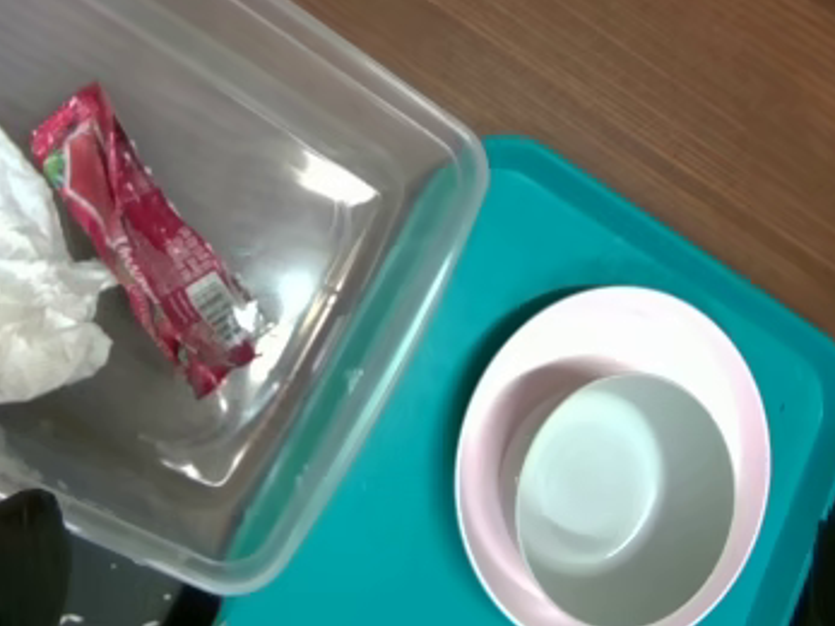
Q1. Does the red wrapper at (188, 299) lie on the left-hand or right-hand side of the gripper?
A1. Left.

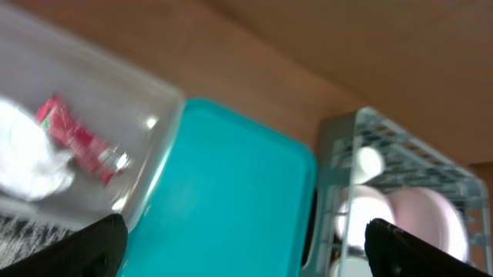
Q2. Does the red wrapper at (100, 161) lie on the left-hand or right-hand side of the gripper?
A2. Left.

